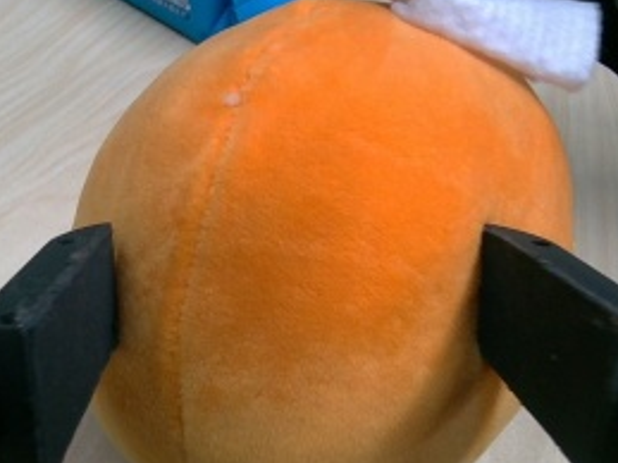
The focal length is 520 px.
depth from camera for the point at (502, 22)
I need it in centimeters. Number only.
11.7
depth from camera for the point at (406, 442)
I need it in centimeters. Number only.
8.6
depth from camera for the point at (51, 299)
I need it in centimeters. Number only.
6.4
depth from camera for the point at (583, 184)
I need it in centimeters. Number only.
29.0
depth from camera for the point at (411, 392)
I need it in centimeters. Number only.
8.5
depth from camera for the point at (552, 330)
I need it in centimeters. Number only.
7.7
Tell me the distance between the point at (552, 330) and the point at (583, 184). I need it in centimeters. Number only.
24.2
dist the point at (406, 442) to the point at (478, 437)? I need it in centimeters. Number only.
2.0
